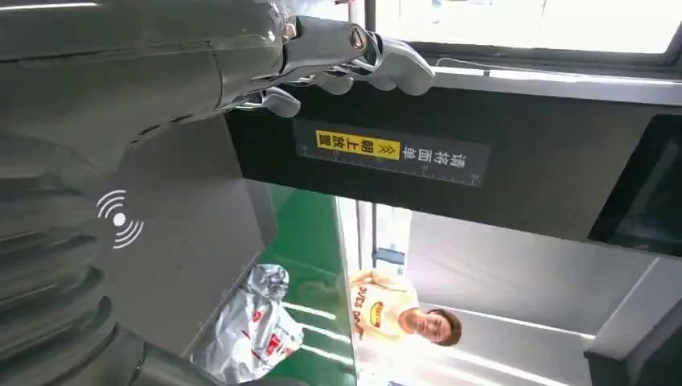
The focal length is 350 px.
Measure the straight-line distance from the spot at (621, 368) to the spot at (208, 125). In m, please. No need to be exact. Approximately 4.07 m
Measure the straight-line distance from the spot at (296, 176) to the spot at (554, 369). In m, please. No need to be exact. Approximately 3.53 m
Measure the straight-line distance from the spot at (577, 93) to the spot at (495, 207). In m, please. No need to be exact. Approximately 0.12 m
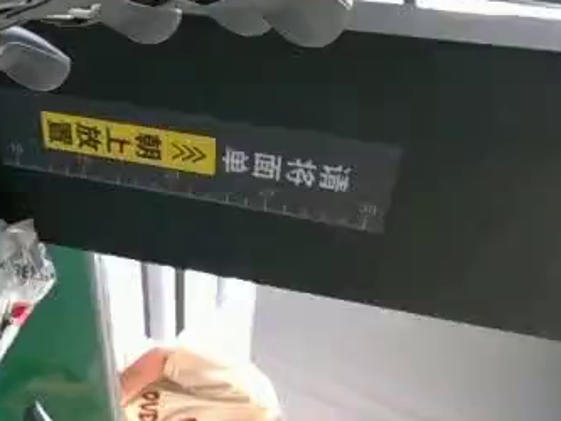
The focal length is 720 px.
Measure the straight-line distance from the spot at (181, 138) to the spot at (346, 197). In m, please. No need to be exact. Approximately 0.08 m
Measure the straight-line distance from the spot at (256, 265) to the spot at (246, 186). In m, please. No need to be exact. Approximately 0.05 m
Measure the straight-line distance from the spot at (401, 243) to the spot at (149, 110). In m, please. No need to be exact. Approximately 0.13 m
